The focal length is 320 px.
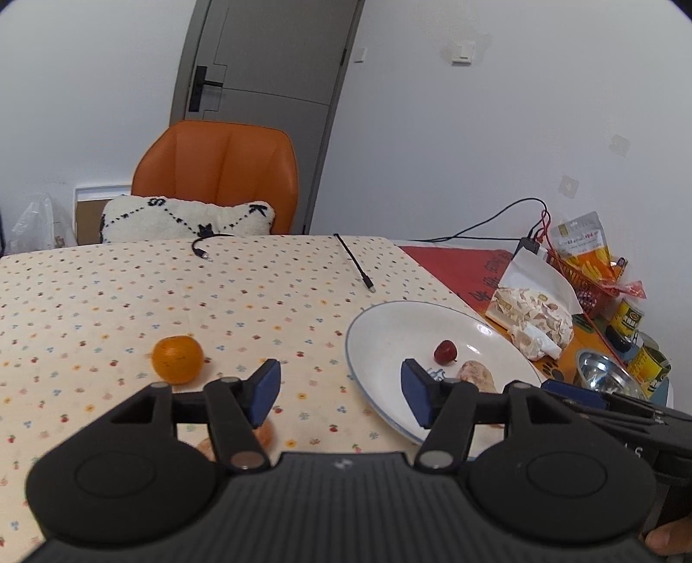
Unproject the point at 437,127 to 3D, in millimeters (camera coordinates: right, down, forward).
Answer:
(357, -605, 1065)

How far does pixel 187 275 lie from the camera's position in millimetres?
369

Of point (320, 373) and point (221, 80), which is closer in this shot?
point (320, 373)

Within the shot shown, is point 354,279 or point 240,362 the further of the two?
point 354,279

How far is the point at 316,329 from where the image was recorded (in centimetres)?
34.0

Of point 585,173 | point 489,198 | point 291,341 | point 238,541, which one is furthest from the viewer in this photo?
point 489,198

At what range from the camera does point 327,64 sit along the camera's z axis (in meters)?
1.445

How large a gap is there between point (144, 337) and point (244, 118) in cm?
150.6

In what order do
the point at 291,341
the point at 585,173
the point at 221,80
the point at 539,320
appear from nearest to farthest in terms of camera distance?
the point at 291,341 < the point at 539,320 < the point at 585,173 < the point at 221,80

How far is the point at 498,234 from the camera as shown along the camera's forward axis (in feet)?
3.008

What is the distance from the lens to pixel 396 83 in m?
1.199

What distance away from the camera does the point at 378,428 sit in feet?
0.800

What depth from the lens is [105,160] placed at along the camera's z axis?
45.41 inches

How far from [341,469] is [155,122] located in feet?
5.519

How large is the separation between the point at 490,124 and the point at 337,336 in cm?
93.2

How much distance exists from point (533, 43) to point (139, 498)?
1203mm

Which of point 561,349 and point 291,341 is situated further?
point 561,349

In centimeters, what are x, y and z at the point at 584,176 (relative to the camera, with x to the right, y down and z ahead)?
(65.0, -30.2, 64.1)

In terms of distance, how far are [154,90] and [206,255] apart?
52.27 inches

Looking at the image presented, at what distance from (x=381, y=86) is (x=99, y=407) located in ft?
5.117

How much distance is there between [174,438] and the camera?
0.061 meters

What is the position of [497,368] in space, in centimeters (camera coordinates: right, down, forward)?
(17.0, 8.7, 31.7)

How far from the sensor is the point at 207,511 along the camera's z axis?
0.043 metres
